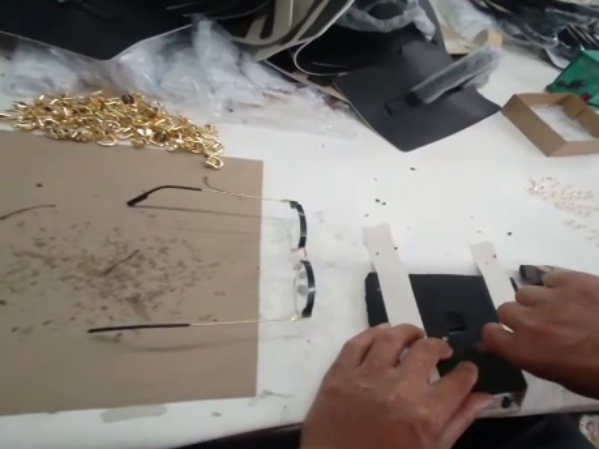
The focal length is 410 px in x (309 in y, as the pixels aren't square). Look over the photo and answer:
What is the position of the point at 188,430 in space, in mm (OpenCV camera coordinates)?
(-65, 169, 264)

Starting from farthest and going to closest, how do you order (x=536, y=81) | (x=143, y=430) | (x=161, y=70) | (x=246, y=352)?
(x=536, y=81)
(x=161, y=70)
(x=246, y=352)
(x=143, y=430)

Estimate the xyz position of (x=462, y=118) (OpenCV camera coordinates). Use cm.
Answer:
(24.6, -21.0, 58.6)

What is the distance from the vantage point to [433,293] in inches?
13.89

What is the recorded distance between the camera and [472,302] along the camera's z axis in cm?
34.8

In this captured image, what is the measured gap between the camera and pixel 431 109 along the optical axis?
0.569 meters

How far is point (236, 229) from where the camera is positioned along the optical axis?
386 millimetres

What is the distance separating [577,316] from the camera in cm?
20.4

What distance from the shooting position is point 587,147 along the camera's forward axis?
615 mm

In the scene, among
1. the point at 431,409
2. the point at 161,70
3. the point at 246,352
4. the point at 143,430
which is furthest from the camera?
the point at 161,70

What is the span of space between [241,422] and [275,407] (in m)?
0.024

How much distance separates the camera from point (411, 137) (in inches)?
21.01

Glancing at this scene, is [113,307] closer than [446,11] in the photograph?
Yes

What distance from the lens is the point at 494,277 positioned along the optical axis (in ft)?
1.235

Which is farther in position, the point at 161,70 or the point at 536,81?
the point at 536,81

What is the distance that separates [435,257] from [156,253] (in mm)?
250

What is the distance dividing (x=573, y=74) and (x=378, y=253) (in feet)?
2.147

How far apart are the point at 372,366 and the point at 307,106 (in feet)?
1.314

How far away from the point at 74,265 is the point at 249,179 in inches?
7.07

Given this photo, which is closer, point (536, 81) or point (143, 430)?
point (143, 430)

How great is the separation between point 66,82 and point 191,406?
42.1cm

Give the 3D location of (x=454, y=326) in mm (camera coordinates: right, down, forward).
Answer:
(133, 118, 331)

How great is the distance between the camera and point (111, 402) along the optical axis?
0.277 meters
